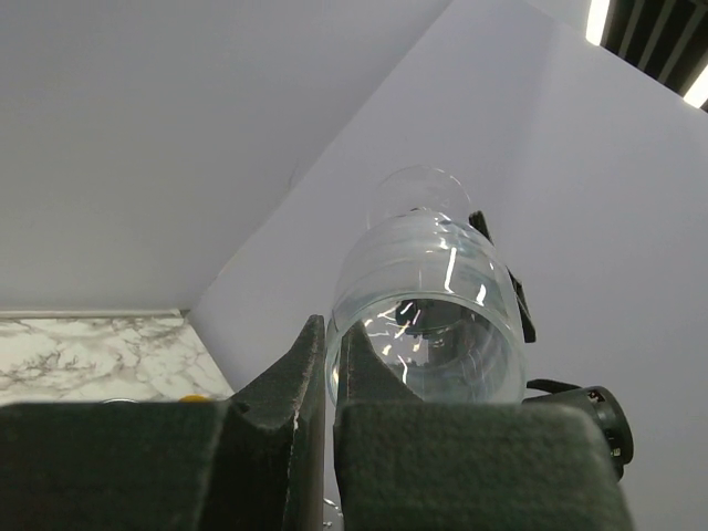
The range from the camera to pixel [313, 143] is 35.0 inches.
The camera sees pixel [129, 252] at a depth of 30.6 inches.
The camera is separated from pixel [196, 72] by 23.8 inches.
